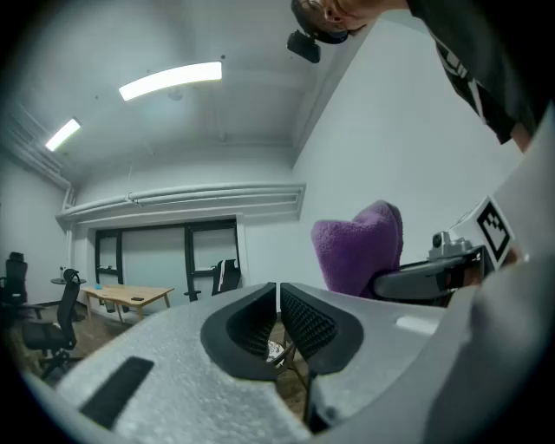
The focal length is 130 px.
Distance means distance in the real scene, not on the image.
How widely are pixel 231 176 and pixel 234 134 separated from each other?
0.854 meters

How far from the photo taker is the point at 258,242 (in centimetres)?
200.4

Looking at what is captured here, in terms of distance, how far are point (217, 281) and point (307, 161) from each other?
7.346 ft

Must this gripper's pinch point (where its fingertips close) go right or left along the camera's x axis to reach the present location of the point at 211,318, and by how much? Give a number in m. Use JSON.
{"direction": "left", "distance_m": 0.043}

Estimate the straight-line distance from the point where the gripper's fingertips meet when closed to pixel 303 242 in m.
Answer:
1.928

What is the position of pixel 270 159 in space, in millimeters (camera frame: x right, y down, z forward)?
(-137, -1037, 2190)

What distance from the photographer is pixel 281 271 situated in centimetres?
196.1

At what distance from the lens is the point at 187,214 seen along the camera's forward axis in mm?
1861

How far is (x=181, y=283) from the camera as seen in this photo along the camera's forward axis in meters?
1.891

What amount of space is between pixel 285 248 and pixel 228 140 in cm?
219.1

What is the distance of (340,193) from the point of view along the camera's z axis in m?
1.171

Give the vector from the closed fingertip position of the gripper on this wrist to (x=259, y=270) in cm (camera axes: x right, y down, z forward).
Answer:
(-29.9, 73.3, 180.6)

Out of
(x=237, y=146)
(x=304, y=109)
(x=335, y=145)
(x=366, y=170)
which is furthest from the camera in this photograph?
(x=237, y=146)

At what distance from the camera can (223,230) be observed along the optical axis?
2.224 meters

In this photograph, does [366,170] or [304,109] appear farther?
[304,109]

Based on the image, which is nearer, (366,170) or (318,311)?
(318,311)

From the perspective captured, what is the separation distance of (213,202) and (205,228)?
54.1cm

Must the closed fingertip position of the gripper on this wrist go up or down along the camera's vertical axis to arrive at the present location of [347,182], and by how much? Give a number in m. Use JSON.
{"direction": "up", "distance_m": 0.377}

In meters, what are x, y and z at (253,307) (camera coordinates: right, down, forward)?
(-0.016, 0.057, 0.074)

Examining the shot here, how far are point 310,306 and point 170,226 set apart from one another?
112.31 inches

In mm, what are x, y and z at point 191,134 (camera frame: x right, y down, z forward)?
(-1556, -1496, 1839)

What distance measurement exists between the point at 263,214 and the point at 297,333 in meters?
2.051

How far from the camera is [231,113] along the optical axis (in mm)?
1663

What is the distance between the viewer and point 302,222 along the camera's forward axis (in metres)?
2.041

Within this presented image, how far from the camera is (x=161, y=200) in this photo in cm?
155.1

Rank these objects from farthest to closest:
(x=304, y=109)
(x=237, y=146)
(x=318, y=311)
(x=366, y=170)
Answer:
(x=237, y=146) → (x=304, y=109) → (x=366, y=170) → (x=318, y=311)
